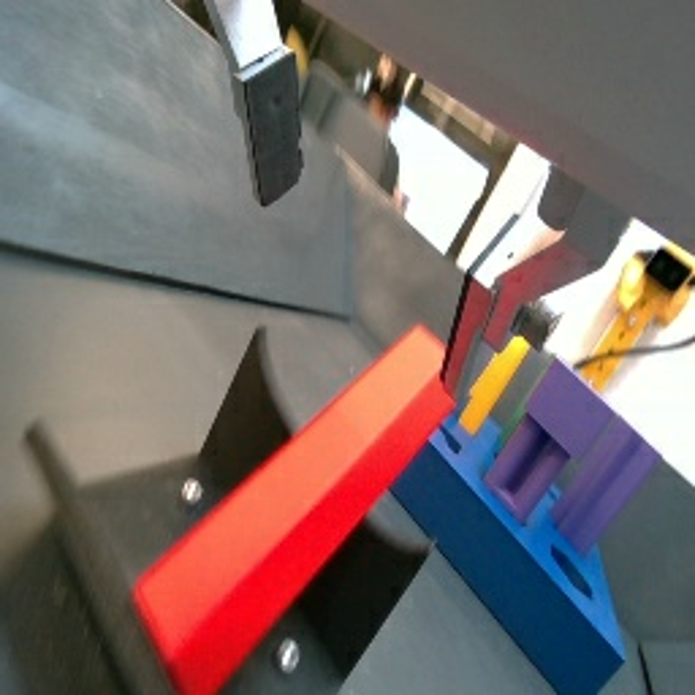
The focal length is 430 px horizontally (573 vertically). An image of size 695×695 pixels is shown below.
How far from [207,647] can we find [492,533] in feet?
0.86

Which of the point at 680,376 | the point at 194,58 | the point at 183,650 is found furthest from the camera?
the point at 680,376

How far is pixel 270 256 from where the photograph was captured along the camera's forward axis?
0.49m

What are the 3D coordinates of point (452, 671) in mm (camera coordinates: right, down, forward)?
(69, 150, 259)

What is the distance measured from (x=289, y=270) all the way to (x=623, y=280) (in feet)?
1.47

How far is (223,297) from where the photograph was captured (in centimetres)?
42.6

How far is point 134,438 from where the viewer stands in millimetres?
228

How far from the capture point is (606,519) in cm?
38.4

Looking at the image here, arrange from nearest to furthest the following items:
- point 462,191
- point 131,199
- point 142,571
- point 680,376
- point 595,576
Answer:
point 142,571
point 131,199
point 595,576
point 680,376
point 462,191

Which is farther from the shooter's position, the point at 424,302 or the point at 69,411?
the point at 424,302

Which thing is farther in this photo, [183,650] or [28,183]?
[28,183]

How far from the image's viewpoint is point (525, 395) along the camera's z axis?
558mm

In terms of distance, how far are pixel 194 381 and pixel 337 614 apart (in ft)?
0.53

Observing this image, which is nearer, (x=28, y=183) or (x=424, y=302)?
(x=28, y=183)

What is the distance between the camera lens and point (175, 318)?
338 millimetres

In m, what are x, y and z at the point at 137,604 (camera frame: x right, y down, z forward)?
(-0.063, 0.060, 0.131)

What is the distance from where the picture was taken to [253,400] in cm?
22.4

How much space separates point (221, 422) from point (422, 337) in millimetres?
114

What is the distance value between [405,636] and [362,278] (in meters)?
0.47

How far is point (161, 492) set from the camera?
0.20 metres

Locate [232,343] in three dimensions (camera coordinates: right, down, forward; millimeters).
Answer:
(-94, -3, 371)

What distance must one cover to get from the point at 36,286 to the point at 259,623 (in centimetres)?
22.2

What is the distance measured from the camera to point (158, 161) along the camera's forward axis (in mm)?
365
